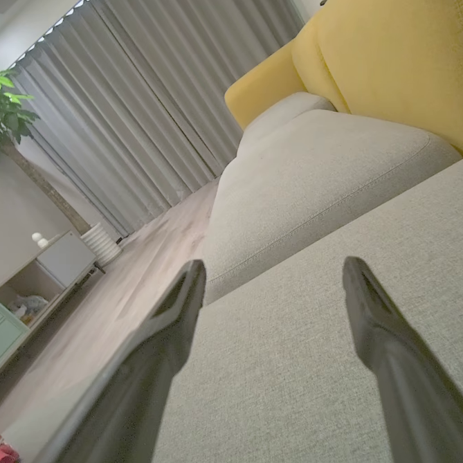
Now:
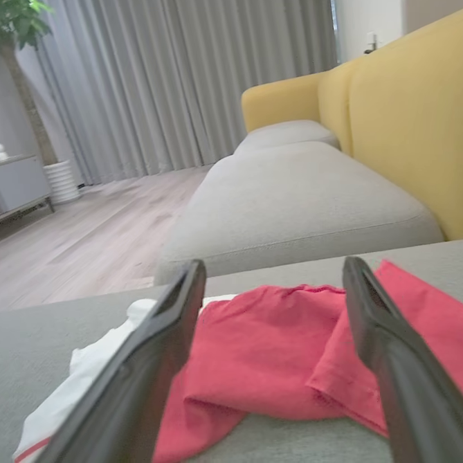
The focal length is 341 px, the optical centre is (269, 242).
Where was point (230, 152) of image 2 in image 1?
[234, 155]
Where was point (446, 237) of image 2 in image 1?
[462, 153]
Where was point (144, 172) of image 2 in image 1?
[168, 206]
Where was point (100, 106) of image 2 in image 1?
[105, 163]
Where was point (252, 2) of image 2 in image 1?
[199, 5]
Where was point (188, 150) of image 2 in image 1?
[197, 169]
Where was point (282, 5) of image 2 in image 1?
out of view
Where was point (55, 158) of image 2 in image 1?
[87, 225]
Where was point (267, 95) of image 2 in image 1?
[247, 86]
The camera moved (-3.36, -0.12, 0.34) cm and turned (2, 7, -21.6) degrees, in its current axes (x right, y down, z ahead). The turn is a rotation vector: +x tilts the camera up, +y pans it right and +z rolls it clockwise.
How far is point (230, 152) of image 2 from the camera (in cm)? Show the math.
Match in image 1: (234, 155)
Lens distortion: small
Corrected for the turn = (234, 155) rotated by (-2, -7, 21.6) degrees = (225, 152)
Disparity in x = 225 - 230 = -5 px, too small to triangulate
Depth: about 366.0 cm
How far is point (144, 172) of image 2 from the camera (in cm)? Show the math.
Match in image 1: (168, 206)
Lens distortion: small
Corrected for the turn = (168, 206) rotated by (-2, -7, 21.6) degrees = (142, 173)
Disparity in x = 142 - 144 = -2 px, too small to triangulate
Depth: about 378.0 cm
